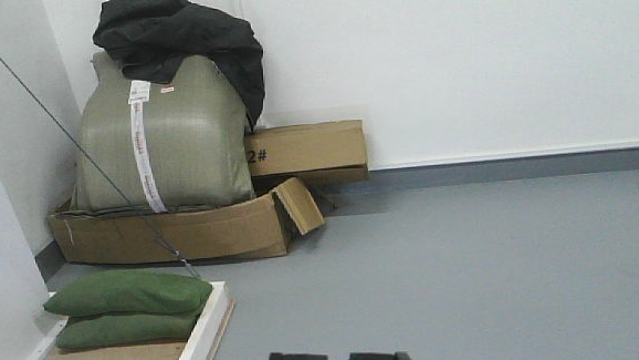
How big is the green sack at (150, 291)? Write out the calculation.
Physical size ≈ 45.7 cm
Edges: (54, 294), (211, 290)
Apparent size = sqrt((211 - 54)^2 + (294 - 290)^2) = 157 px
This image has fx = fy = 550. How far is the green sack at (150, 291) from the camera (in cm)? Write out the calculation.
Distance from the camera = focal length * physical size / apparent size = 550 * 45.7 / 157 = 160.1 cm
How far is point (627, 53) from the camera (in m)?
2.160
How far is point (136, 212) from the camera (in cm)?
195.8
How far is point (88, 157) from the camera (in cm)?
179.3
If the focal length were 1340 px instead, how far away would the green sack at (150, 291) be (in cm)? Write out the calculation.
Distance from the camera = focal length * physical size / apparent size = 1340 * 45.7 / 157 = 390.1 cm
